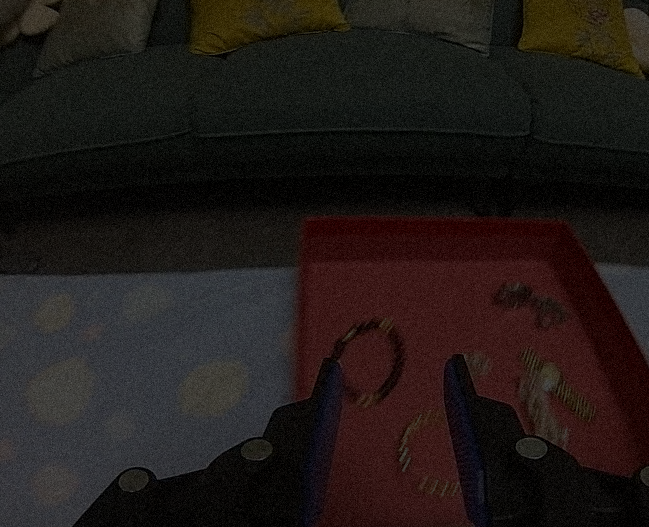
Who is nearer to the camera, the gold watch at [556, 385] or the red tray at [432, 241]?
the gold watch
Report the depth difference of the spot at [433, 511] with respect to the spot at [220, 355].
-90 millimeters
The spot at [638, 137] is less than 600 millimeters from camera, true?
nope
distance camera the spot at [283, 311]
329 millimeters
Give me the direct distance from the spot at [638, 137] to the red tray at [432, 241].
797 millimeters
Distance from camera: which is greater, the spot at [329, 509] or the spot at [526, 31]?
the spot at [526, 31]
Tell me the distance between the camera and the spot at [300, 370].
253 millimeters
